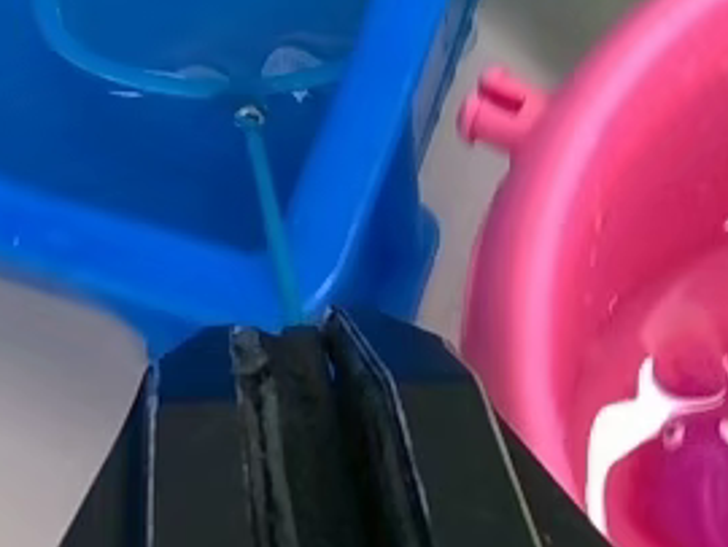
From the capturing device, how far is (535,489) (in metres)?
0.067

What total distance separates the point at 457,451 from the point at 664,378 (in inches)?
4.98

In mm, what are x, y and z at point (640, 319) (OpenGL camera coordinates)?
(46, -8, -187)

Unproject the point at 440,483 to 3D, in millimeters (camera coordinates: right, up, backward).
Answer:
(4, -13, -65)

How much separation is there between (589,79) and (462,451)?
72mm

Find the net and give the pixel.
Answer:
[176,9]

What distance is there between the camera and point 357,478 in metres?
0.071

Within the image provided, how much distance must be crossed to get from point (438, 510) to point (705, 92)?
97 mm

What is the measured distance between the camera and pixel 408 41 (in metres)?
0.144

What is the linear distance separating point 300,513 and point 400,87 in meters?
0.085

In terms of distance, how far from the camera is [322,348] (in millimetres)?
81

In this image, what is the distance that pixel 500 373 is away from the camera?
0.382 ft

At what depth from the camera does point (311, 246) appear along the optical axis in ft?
0.439

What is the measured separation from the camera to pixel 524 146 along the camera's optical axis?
0.129m

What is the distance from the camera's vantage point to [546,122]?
0.419ft
